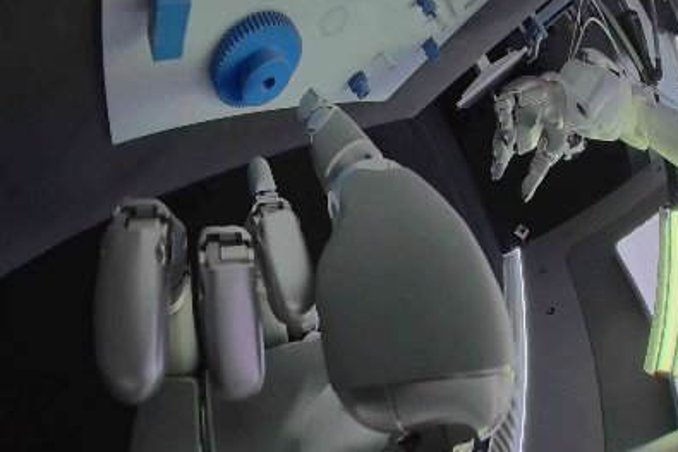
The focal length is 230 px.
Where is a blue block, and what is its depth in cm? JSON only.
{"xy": [170, 6], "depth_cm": 5.6}
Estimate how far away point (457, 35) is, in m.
0.307
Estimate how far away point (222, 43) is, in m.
0.108
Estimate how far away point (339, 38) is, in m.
0.173
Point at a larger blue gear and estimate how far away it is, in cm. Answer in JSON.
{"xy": [253, 62], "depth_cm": 11.6}
